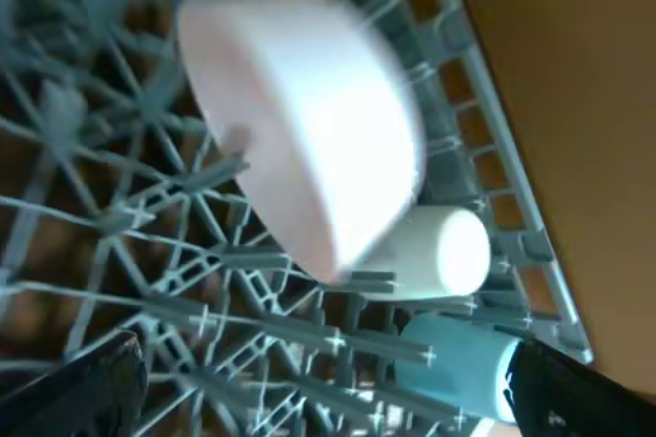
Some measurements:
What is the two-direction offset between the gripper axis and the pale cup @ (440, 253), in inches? Shift 2.7 inches right and 2.3 inches down.
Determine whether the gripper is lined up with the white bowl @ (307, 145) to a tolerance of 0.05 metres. yes
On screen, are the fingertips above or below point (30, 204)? The fingertips appear below point (30, 204) in the 2D image.
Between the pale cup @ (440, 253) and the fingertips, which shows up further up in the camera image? In the camera image, the pale cup @ (440, 253) appears further up.
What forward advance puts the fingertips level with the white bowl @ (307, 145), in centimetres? The white bowl @ (307, 145) is 5.5 centimetres ahead.
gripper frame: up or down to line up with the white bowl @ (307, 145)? It's up in the gripper's frame.
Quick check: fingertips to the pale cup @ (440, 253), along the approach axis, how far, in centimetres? 14.6 centimetres along the approach axis.
